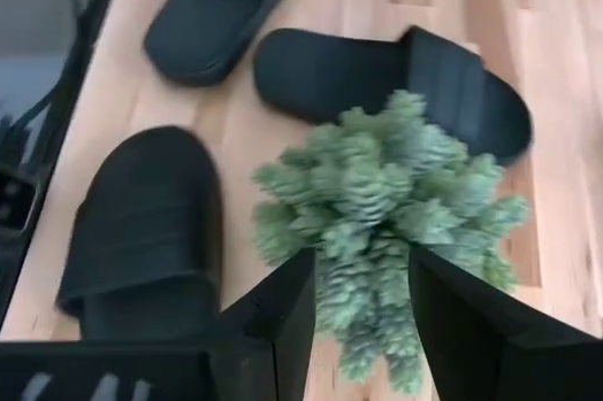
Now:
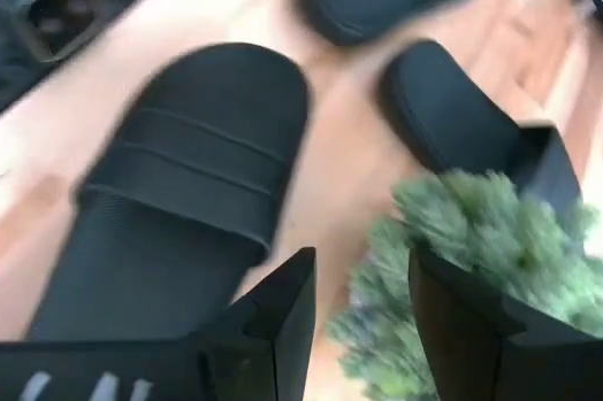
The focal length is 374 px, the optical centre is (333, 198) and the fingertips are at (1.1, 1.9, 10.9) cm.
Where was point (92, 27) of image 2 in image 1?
[37, 191]
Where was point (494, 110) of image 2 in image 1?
[367, 45]
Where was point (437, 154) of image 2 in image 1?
[325, 114]
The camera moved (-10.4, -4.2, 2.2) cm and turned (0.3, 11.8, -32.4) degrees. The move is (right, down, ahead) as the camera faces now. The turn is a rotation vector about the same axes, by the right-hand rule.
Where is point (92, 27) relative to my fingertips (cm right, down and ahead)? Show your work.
Match in image 1: (37, 191)
Lens distortion: small
Corrected for the turn = (37, 191) rotated by (-0.3, -11.8, 32.4) degrees = (-45, -23)
Disparity in x = -45 - 92 = -137 px
Pixels from centre = -45 - 333 = -378 px
Depth = (focal length * move right - pixels from centre * move ahead) / disparity = (374 * (-10.4) - (-378) * 2.2) / (-137) = (-3889.6 - (-831.6)) / (-137) = -3058 / (-137) = 22.3 cm
Right of the camera ≈ -14.6 cm
Down from the camera ≈ -10.4 cm
From the fingertips = (right, down, depth) - fingertips = (-14.6, -10.4, 22.3) - (1.1, 1.9, 10.9) = (-15.7, -12.3, 11.4) cm
Between the fingers? no
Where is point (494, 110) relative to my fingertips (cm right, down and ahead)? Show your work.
Match in image 1: (367, 45)
Lens distortion: small
Corrected for the turn = (367, 45) rotated by (-0.3, -11.8, 32.4) degrees = (369, 70)
Disparity in x = 369 - 494 = -125 px
Pixels from centre = 369 - 333 = 36 px
Depth = (focal length * move right - pixels from centre * move ahead) / disparity = (374 * (-10.4) - 36 * 2.2) / (-125) = (-3889.6 - 79.2) / (-125) = -3968.8 / (-125) = 31.8 cm
Right of the camera = (x - centre x) * depth / focal length = (494 - 333) * 31.8 / 374 = 13.7 cm
Down from the camera = (y - centre y) * depth / focal length = (110 - 198) * 31.8 / 374 = -7.5 cm
From the fingertips = (right, down, depth) - fingertips = (13.7, -7.5, 31.8) - (1.1, 1.9, 10.9) = (12.6, -9.4, 20.9) cm
Between the fingers? no
